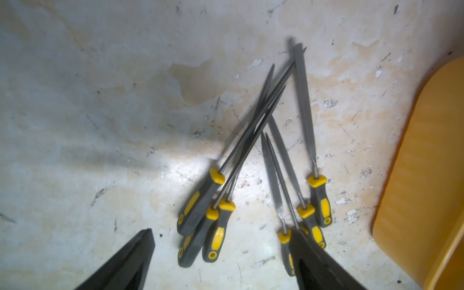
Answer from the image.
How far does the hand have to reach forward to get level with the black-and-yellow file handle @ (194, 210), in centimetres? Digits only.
3.6

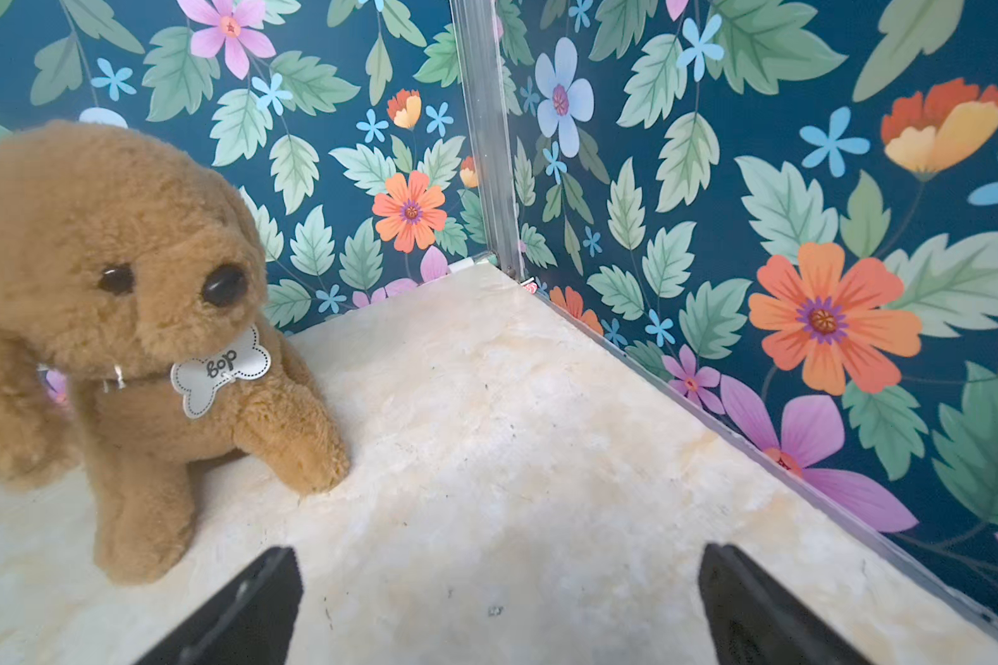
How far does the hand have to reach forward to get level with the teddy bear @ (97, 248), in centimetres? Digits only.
11.3

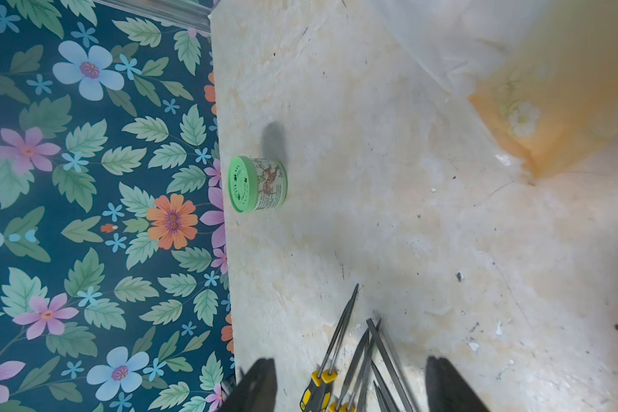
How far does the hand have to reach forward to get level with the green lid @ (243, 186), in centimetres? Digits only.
27.2

